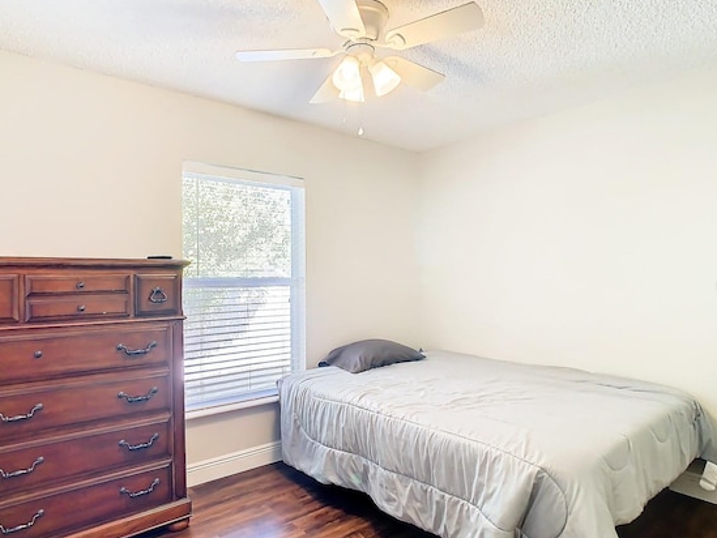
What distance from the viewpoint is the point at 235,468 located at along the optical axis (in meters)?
2.86

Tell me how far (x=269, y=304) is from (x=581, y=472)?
2.17m

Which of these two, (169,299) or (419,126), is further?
(419,126)

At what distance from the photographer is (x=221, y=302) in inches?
115

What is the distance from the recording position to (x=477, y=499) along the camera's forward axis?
172 centimetres

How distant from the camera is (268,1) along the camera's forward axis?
73.0 inches

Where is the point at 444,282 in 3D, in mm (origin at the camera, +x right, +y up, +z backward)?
(748, -123, -3901)

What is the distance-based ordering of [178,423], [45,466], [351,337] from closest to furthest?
[45,466]
[178,423]
[351,337]

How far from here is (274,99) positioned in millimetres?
2863

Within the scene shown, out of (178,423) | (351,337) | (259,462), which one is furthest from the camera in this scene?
(351,337)

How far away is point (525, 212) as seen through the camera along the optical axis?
3.36m

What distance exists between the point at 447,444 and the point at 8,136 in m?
2.55

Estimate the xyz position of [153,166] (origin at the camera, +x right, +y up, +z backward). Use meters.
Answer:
(-1.21, 0.60, -2.63)

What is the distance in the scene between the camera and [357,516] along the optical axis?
7.64ft

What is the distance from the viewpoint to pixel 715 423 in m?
2.47

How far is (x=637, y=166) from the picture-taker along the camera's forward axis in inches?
111

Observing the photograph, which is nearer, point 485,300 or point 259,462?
point 259,462

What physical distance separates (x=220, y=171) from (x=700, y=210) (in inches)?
112

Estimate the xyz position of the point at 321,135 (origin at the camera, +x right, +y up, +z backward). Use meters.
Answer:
(-0.28, 1.01, -3.42)

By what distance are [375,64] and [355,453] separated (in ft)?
6.29

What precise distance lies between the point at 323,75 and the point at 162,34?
835 millimetres

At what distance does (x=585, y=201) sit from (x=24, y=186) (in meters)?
3.30

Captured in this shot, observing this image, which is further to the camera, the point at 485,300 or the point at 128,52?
the point at 485,300
